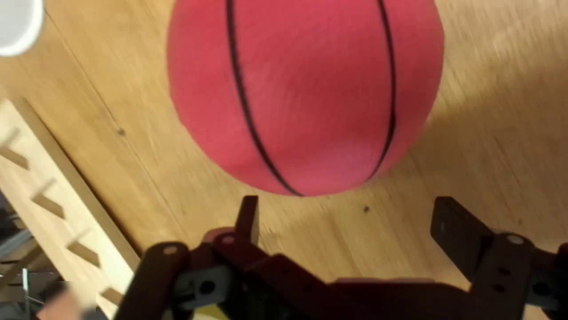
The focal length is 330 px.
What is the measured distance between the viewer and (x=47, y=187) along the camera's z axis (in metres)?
0.265

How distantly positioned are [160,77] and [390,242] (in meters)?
0.203

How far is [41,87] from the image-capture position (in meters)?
0.261

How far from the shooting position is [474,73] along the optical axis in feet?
0.627

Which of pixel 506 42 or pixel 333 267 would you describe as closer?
pixel 506 42

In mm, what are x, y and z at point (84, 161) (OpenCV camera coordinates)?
(-167, -1, 270)

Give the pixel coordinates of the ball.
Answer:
(305, 89)

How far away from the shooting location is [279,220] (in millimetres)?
244

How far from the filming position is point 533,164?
0.196 m

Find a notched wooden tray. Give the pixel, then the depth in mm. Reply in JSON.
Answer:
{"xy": [66, 190], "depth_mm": 262}

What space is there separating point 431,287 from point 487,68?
0.151 metres

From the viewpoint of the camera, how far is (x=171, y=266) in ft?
0.326

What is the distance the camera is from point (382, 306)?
8.7 centimetres

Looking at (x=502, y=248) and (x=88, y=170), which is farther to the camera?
(x=88, y=170)

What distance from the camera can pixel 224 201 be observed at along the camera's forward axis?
25.1cm

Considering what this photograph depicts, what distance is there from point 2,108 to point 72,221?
4.13 inches

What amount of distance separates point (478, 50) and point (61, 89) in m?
0.296

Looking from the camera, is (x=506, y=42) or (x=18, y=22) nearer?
(x=506, y=42)

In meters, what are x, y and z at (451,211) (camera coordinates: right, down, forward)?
(0.073, 0.022, 0.143)
